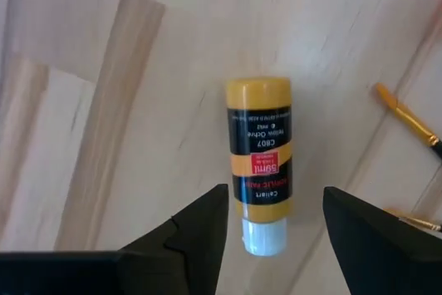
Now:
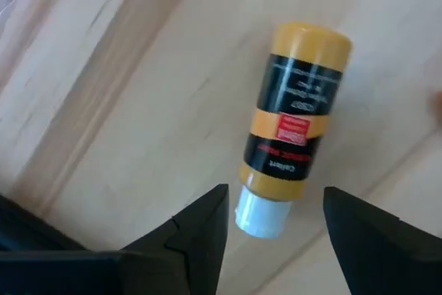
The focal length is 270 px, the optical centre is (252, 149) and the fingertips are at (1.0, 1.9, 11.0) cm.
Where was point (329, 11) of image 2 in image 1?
[264, 53]
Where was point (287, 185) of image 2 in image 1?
[276, 207]
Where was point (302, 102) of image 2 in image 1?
[265, 140]
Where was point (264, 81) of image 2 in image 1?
[230, 129]
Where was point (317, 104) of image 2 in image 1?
[277, 137]
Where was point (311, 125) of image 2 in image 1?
[279, 155]
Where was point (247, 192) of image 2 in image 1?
[246, 222]
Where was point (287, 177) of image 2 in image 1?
[273, 201]
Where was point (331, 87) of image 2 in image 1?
[284, 120]
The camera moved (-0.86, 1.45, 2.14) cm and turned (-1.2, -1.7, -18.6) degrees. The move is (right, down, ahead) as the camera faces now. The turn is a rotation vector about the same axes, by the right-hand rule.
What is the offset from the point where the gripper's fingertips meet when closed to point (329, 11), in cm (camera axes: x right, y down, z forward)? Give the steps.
In image 1: (264, 53)
Lens distortion: small
With the camera's turn undone = (264, 53) rotated by (1.2, 1.7, 18.6) degrees = (303, 57)
Parallax in y = 57 - 11 = 46 px
Pixels from centre = 57 - 149 = -92 px
Depth = (focal length × move down - pixels from centre × move ahead) / parallax = (270 × 1.45 - (-92) × 2.14) / 46 = (391.5 - (-196.88)) / 46 = 588.38 / 46 = 12.8 cm
Right of the camera = (x - centre x) × depth / focal length = (329 - 252) × 12.8 / 270 = 3.7 cm
Down from the camera = (y - centre y) × depth / focal length = (11 - 149) × 12.8 / 270 = -6.5 cm
Offset = (right, down, depth) - fingertips = (3.7, -6.5, 12.8) - (1.0, 1.9, 11.0) = (2.7, -8.4, 1.8) cm
Between the fingers? no
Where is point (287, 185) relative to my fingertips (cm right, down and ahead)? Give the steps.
In image 1: (276, 207)
Lens distortion: small
With the camera's turn undone = (276, 207) rotated by (1.2, 1.7, 18.6) degrees = (265, 207)
Parallax in x = 265 - 287 = -22 px
Pixels from centre = 265 - 252 = 13 px
Depth = (focal length × move right - pixels from centre × move ahead) / parallax = (270 × (-0.86) - 13 × 2.14) / (-22) = (-232.2 - 27.82) / (-22) = -260.02 / (-22) = 11.8 cm
Right of the camera = (x - centre x) × depth / focal length = (287 - 252) × 11.8 / 270 = 1.5 cm
Down from the camera = (y - centre y) × depth / focal length = (185 - 149) × 11.8 / 270 = 1.6 cm
Offset = (right, down, depth) - fingertips = (1.5, 1.6, 11.8) - (1.0, 1.9, 11.0) = (0.5, -0.3, 0.8) cm
Between the fingers? maybe
